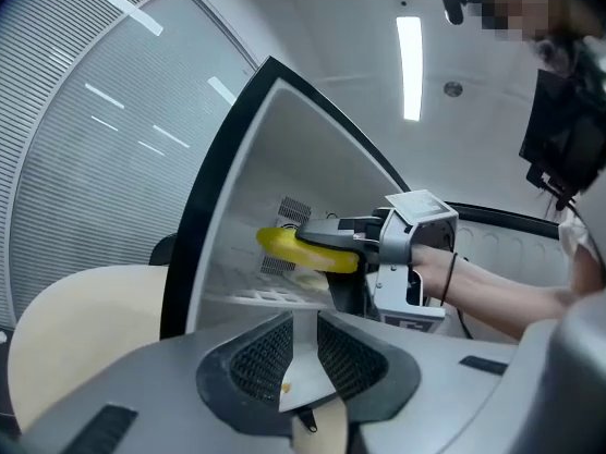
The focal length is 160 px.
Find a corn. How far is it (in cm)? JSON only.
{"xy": [306, 253], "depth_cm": 19.4}
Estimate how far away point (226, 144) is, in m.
0.117
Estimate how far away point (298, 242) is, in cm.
20.0
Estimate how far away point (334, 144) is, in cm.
20.8
